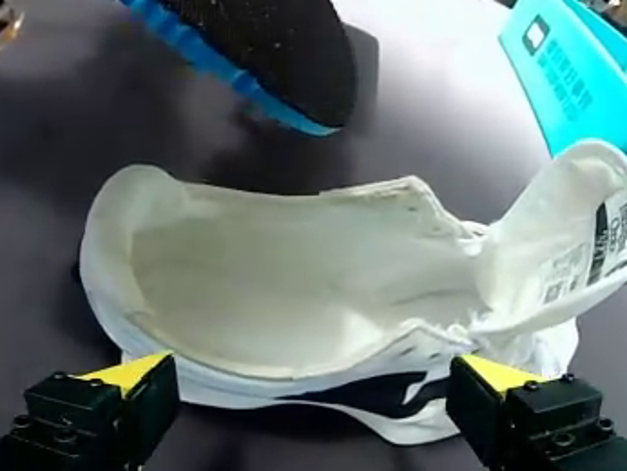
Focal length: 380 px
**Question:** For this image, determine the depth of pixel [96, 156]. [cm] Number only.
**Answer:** 24.2

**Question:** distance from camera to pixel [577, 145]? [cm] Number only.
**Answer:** 11.5

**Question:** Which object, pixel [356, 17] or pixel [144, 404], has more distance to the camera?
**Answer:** pixel [356, 17]

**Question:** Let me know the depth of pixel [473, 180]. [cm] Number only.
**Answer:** 32.6

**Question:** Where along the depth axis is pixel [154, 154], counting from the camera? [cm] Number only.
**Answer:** 25.6

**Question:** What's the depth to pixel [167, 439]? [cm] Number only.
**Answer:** 17.1

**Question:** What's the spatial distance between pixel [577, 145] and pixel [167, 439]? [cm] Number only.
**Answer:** 23.2

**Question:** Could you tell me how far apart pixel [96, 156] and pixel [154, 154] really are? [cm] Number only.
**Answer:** 4.5

